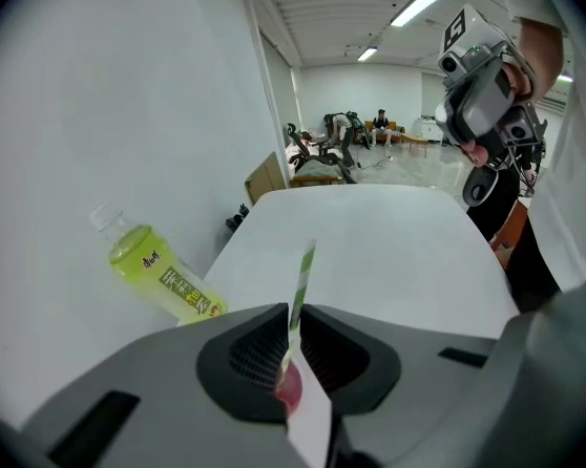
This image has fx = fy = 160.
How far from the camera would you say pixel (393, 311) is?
It's about 19.9 cm away.
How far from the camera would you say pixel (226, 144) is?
It's about 60.1 cm away.
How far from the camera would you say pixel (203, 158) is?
It's about 47.4 cm away.
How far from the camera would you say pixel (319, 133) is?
It's about 458.5 cm away.
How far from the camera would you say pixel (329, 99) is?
It's about 393.0 cm away.
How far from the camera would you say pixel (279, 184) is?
It's about 126.0 cm away.
